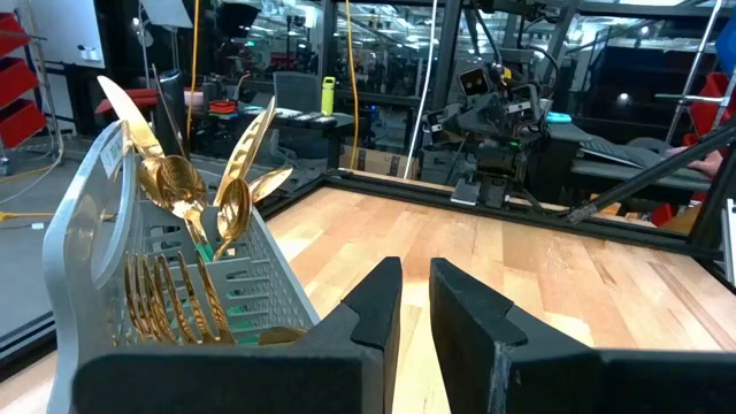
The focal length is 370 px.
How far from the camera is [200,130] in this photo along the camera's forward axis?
2323mm

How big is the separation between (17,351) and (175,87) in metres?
2.046

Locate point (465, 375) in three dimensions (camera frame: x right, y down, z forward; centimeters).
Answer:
(1.9, 3.3, 7.4)

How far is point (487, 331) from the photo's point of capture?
0.207ft

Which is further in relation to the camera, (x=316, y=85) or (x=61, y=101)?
(x=61, y=101)

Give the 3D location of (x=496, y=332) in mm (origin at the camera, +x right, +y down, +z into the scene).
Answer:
(21, 21, 62)

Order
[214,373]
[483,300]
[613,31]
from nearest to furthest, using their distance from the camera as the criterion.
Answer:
1. [214,373]
2. [483,300]
3. [613,31]

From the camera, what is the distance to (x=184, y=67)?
358.0 centimetres

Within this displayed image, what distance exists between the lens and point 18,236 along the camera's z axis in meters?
2.183

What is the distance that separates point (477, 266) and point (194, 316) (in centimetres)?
41.4

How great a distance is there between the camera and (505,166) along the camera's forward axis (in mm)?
705

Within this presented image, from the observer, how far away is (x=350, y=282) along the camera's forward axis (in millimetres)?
473

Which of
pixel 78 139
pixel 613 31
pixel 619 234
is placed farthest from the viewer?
pixel 78 139

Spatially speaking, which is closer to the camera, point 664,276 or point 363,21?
point 664,276

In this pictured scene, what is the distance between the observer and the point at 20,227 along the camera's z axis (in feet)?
7.517

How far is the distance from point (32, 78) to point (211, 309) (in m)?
4.085

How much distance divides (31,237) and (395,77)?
2.967 metres

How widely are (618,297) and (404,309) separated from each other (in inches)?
12.07

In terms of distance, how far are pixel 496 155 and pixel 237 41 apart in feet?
11.508

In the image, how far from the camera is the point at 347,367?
35mm

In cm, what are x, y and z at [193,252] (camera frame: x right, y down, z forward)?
(-14.3, 3.4, 30.0)

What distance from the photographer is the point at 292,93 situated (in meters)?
3.196

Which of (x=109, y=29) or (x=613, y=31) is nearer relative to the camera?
(x=613, y=31)
